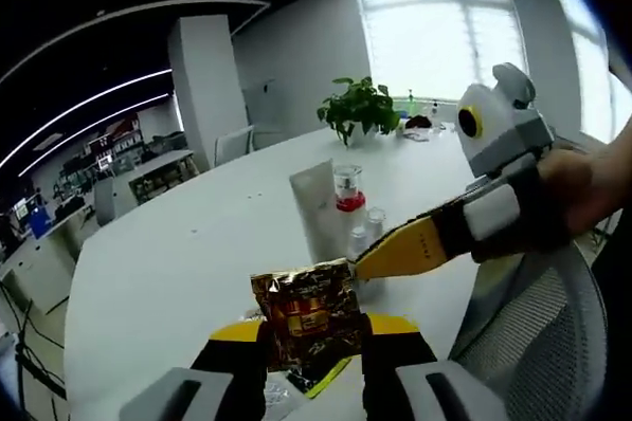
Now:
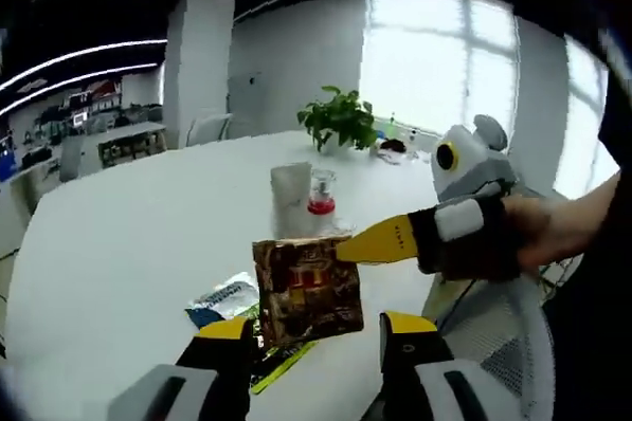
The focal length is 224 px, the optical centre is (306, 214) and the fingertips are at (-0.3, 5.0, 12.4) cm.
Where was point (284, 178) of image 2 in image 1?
[304, 183]
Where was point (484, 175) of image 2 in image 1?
[512, 143]
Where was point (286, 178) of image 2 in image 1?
[307, 182]
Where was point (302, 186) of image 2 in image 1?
[325, 187]
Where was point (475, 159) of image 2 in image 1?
[501, 123]
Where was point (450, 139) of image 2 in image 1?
[469, 102]
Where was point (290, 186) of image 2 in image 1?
[313, 190]
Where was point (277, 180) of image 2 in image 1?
[298, 187]
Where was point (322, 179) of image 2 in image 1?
[346, 175]
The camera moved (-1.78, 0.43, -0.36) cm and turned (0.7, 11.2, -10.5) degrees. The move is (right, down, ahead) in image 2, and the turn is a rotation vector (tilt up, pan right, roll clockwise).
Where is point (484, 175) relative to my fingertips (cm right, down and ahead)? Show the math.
Same point in image 1: (512, 143)
Lens distortion: too large to triangulate
Depth by eye ≈ 13.8 cm
Right of the camera ≈ 14.4 cm
Down from the camera ≈ -3.2 cm
Offset = (right, down, depth) - fingertips = (14.4, -3.2, 13.8) - (-0.3, 5.0, 12.4) = (14.7, -8.2, 1.4) cm
Would the fingertips close on that exact spot? no
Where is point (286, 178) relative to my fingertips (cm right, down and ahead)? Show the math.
Same point in image 1: (307, 182)
Lens distortion: small
Corrected for the turn = (307, 182) rotated by (-0.7, -11.2, 10.5) degrees = (269, 181)
Disparity in x = 269 - 286 = -17 px
Pixels from centre = 269 - 306 = -37 px
Depth = (focal length · move right - pixels from centre · move ahead) / disparity = (224 · (-1.78) - (-37) · (-0.36)) / (-17) = (-398.72 - 13.32) / (-17) = -412.04 / (-17) = 24.2 cm
Right of the camera = (x - centre x) · depth / focal length = (286 - 306) · 24.2 / 224 = -2.2 cm
Down from the camera = (y - centre y) · depth / focal length = (178 - 214) · 24.2 / 224 = -3.9 cm
Offset = (right, down, depth) - fingertips = (-2.2, -3.9, 24.2) - (-0.3, 5.0, 12.4) = (-1.9, -8.9, 11.8) cm
Would the fingertips close on that exact spot? no
